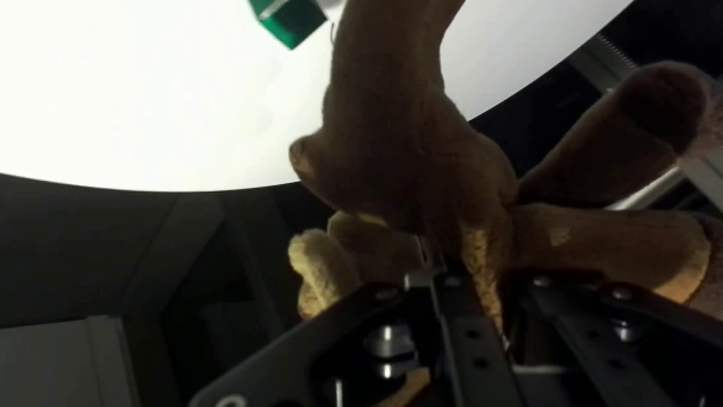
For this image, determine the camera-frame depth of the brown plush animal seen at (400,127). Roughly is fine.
14 centimeters.
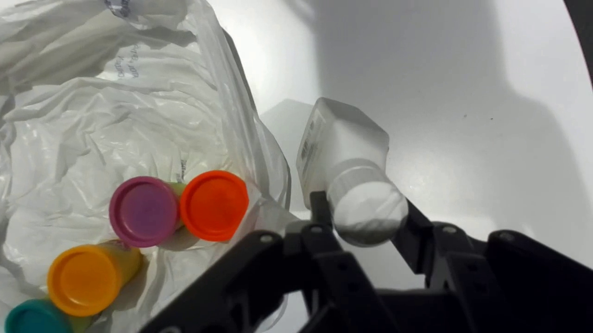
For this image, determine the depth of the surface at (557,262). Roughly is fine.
11 centimeters.
